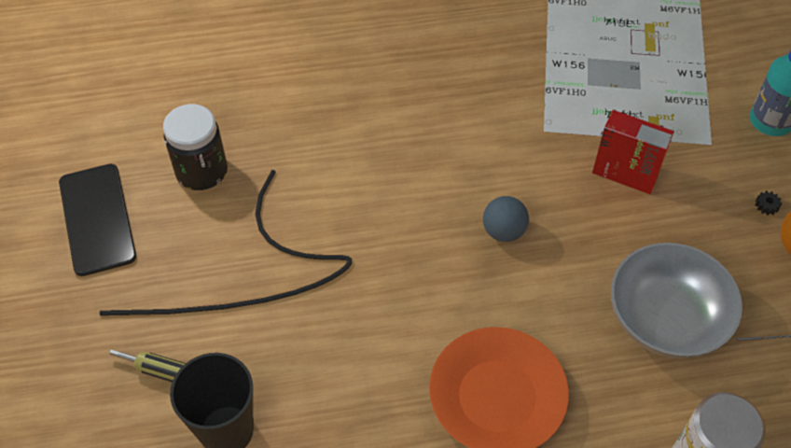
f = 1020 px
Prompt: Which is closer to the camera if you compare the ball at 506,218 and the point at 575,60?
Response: ball at 506,218

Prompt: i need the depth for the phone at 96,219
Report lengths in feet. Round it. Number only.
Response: 4

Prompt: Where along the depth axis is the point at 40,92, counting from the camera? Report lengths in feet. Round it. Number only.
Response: 4

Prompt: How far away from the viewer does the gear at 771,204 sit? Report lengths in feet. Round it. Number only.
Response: 4

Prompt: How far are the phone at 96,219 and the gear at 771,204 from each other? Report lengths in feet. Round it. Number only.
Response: 3

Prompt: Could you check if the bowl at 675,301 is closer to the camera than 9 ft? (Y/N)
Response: Y

